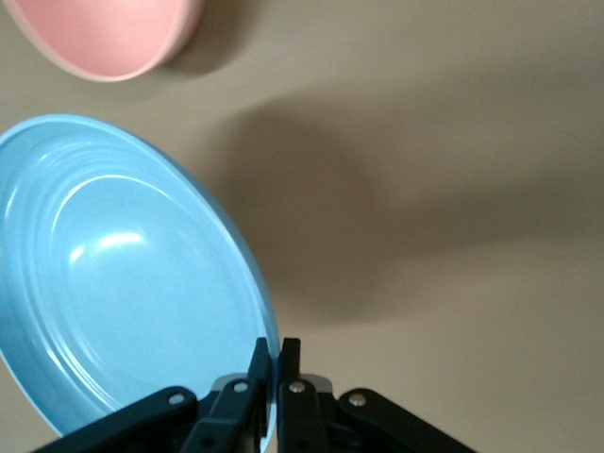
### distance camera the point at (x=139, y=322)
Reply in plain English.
Close to 21.4 centimetres.

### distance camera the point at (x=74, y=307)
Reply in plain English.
Close to 22.3 centimetres.

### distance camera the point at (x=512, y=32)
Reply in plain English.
Close to 22.7 centimetres.

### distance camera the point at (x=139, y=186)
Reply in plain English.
Close to 18.2 centimetres.

